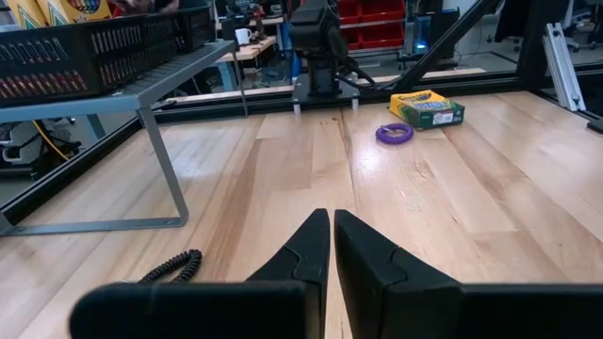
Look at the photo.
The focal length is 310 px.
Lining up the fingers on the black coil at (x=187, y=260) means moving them 11.1 centimeters to the left and 10.5 centimeters down.
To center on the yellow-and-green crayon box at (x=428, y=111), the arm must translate right.
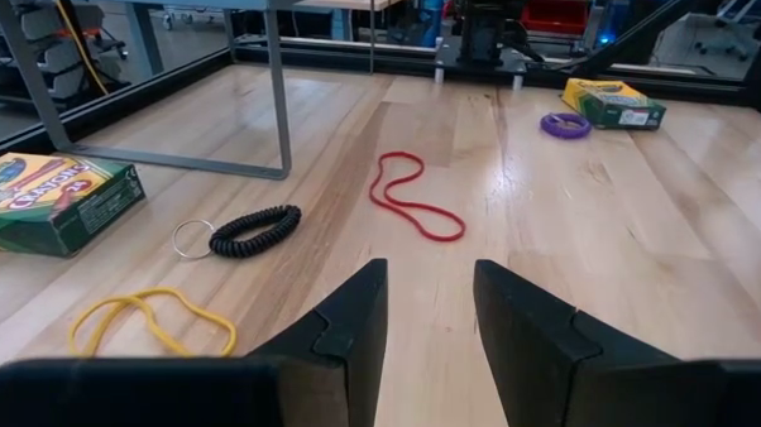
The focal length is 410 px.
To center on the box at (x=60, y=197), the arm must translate left.
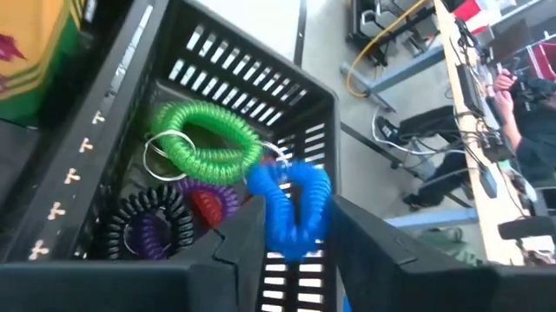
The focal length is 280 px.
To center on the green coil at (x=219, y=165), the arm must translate left.
